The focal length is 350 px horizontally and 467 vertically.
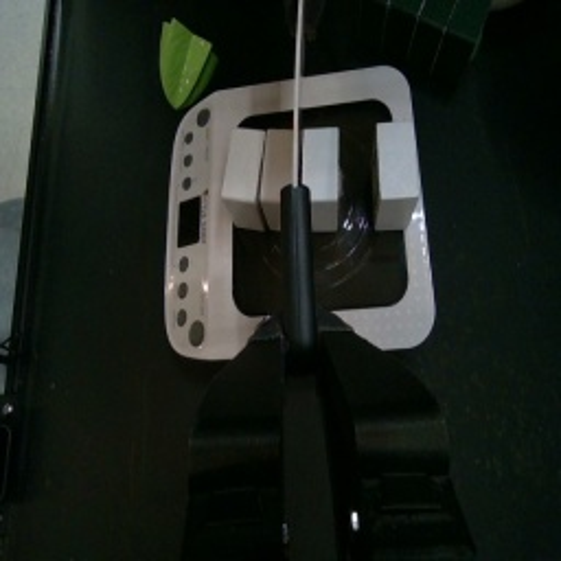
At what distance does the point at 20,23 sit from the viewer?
1.238ft

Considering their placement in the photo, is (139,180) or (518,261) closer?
(518,261)

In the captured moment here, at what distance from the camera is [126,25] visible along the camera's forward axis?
35.3 centimetres

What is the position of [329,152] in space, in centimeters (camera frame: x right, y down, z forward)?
(3.0, -5.8, 20.5)

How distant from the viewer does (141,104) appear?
12.74 inches

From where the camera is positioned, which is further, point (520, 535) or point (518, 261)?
point (518, 261)

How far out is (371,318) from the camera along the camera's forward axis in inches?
8.44

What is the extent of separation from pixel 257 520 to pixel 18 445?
11.01 inches

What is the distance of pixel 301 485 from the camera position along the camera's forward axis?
0.23 metres

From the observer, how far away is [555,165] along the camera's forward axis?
0.25 metres

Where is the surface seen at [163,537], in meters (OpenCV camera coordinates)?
(-0.079, 0.130, 0.230)

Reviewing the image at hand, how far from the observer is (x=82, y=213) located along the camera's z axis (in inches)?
11.98

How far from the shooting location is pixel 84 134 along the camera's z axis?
12.84 inches

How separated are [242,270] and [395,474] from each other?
177 millimetres

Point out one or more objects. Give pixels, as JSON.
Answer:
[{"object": "dark-handled knife", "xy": [292, 231]}]

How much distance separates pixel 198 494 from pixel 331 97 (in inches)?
9.15

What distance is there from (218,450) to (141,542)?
8.20 inches
